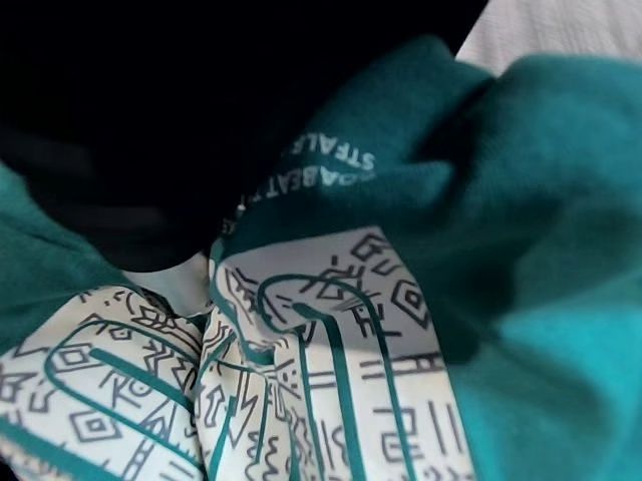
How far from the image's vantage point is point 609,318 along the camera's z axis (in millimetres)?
67

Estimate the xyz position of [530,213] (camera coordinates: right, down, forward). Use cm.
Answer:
(4.8, -0.9, 6.9)

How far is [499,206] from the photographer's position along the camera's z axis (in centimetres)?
7.6

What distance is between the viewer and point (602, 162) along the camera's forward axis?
66 mm

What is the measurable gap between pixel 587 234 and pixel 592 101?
0.121ft

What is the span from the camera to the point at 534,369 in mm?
63

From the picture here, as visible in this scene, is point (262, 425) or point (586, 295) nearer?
point (586, 295)

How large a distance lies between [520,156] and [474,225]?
0.020 meters

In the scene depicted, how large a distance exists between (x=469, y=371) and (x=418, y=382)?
1.0 cm

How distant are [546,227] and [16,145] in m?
0.106

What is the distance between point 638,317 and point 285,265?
0.234 ft

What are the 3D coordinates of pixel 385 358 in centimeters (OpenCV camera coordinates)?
(1.7, 2.2, 6.9)

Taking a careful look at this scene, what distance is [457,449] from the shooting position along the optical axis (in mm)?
75

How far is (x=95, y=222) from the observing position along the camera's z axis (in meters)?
0.072

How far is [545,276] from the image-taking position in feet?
0.208

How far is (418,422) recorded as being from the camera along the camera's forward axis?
67mm

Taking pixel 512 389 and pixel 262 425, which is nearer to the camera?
pixel 512 389

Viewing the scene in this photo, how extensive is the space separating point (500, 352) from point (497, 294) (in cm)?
1.2

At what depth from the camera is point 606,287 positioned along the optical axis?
0.060 m

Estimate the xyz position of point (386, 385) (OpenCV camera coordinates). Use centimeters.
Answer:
(1.7, 2.8, 6.7)
